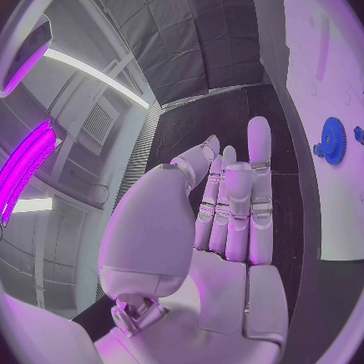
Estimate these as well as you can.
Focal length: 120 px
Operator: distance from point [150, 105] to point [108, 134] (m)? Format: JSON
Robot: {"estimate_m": 0.83}
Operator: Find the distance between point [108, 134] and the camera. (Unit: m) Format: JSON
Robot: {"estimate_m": 1.64}
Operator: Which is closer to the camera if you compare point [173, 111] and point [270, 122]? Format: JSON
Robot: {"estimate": "point [270, 122]"}
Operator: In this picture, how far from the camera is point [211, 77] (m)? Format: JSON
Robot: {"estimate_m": 1.00}
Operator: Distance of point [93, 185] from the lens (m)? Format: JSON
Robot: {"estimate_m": 1.52}
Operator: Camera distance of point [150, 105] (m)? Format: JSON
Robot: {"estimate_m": 1.75}
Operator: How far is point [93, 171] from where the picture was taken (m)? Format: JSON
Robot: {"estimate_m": 1.51}
